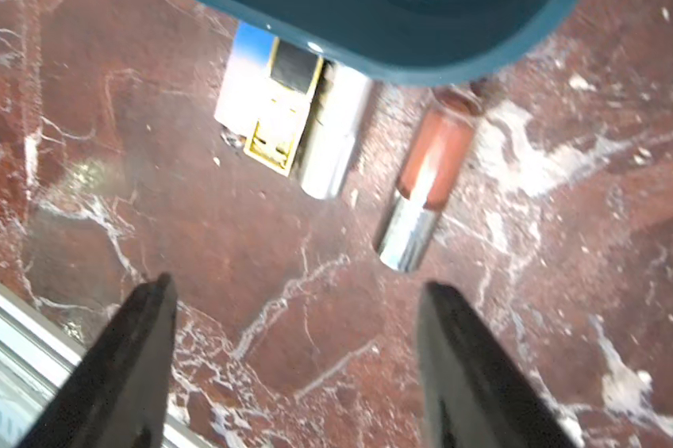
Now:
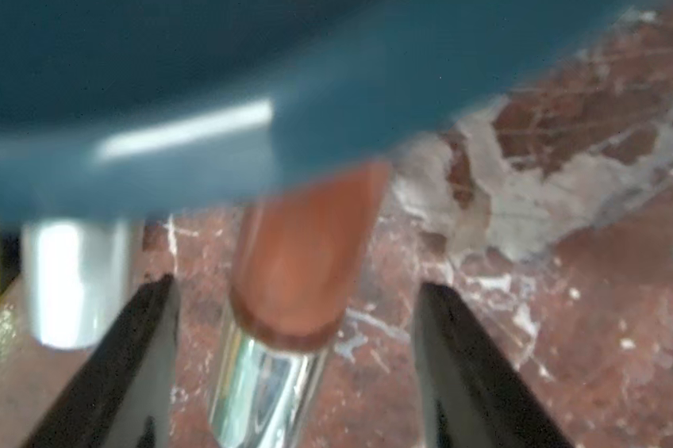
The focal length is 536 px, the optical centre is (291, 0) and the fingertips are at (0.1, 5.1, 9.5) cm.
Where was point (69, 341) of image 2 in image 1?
[318, 194]
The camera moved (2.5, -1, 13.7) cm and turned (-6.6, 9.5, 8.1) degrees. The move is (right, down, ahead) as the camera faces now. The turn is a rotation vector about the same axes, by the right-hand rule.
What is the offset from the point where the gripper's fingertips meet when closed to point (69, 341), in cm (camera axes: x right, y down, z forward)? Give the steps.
In image 1: (318, 194)
Lens distortion: small
With the camera's turn undone = (318, 194) rotated by (6.6, -9.5, -8.1) degrees = (252, 128)
Parallax in y = 128 - 341 = -213 px
Pixels from centre = 128 - 0 = 128 px
Depth = (focal length * move down - pixels from centre * move ahead) / parallax = (536 * (-1) - 128 * 13.7) / (-213) = (-536 - 1753.6) / (-213) = -2289.6 / (-213) = 10.7 cm
Right of the camera ≈ -4.5 cm
Down from the camera ≈ 6.3 cm
Offset = (right, down, depth) - fingertips = (-4.5, 6.3, 10.7) - (0.1, 5.1, 9.5) = (-4.6, 1.2, 1.2) cm
Between the fingers? maybe
